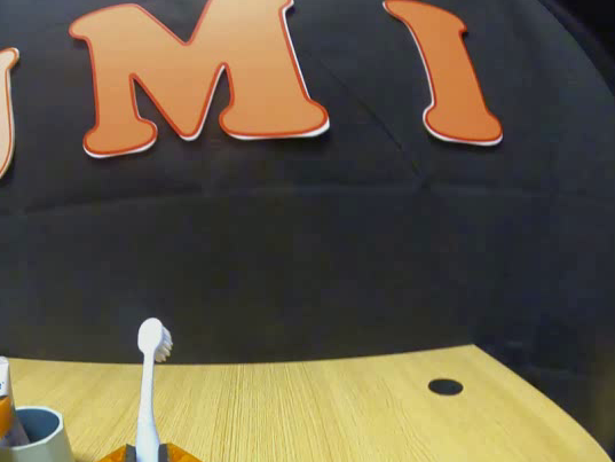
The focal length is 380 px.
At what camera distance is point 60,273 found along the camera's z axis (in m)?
0.509

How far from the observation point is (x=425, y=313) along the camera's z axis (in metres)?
0.550

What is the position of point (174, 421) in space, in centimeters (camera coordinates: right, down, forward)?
(-13.6, 24.7, 34.9)

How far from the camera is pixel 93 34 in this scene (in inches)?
18.32

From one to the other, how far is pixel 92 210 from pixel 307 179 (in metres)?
0.336

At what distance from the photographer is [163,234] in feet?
1.689

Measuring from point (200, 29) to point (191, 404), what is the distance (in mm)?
608

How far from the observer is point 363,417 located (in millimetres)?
373

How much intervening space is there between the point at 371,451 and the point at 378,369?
199 millimetres

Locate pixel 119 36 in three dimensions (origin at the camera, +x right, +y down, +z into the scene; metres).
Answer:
(-0.249, -0.378, 0.469)

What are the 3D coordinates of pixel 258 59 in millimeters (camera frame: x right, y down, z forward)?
(-41, -284, 488)

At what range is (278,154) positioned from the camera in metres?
0.508

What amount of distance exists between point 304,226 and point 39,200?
43.8cm

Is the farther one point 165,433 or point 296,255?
point 296,255

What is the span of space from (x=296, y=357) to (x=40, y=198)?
52.0 cm

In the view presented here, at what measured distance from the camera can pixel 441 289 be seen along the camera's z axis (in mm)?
545

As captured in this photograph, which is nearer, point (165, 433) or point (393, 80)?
point (165, 433)

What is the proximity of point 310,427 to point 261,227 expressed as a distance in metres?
0.304

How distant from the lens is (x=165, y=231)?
1.689ft

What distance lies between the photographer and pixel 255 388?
17.71 inches
